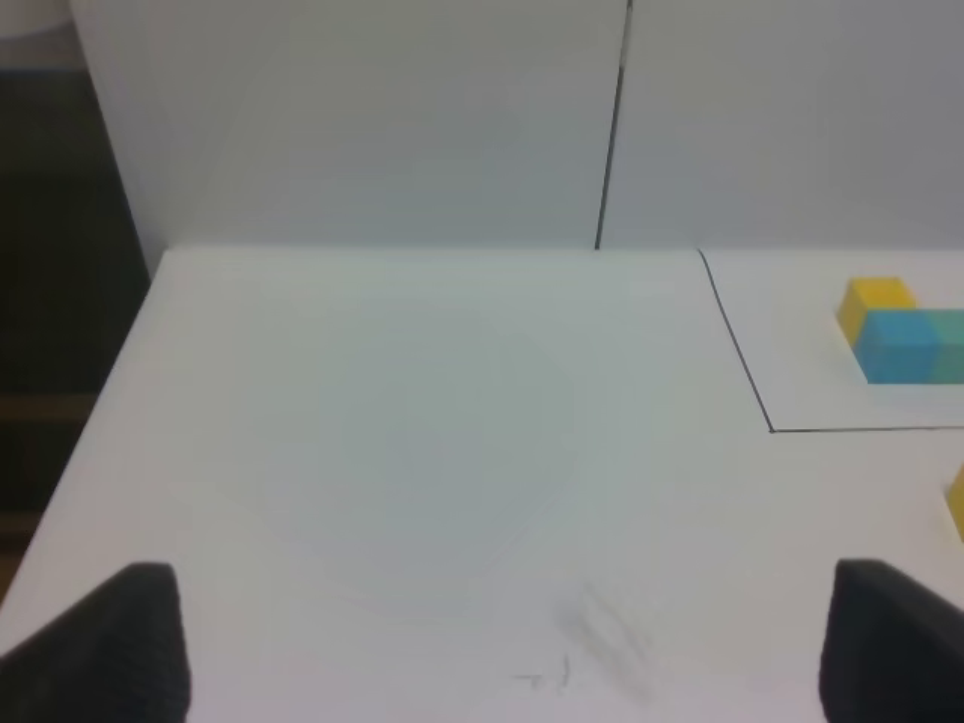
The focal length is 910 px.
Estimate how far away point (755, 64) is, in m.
0.68
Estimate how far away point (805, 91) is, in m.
0.69
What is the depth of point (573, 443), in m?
0.60
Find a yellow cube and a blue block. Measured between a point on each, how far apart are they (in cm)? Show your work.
Yellow cube: pixel (881, 292), depth ≈ 67.6 cm
Blue block: pixel (898, 345), depth ≈ 63.4 cm
Offset in the image plane ≈ 4.0 cm
Depth offset = 67.6 - 63.4 = 4.2 cm
Straight-line distance = √(offset in the image plane² + depth offset²) = √(4.0² + 4.2²) = 5.8 cm
